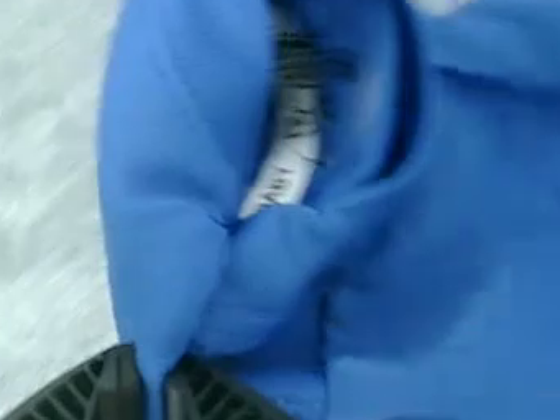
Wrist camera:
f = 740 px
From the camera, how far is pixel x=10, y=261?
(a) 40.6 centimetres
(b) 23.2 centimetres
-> b
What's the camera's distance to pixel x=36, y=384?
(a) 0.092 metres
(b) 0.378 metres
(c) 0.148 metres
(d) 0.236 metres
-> d
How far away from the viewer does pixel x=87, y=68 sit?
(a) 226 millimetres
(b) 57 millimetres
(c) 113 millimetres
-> a
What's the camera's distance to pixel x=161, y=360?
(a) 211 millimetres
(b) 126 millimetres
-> b
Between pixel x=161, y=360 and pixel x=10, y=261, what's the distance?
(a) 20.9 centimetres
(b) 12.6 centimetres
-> b
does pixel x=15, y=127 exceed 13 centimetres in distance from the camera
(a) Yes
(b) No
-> a
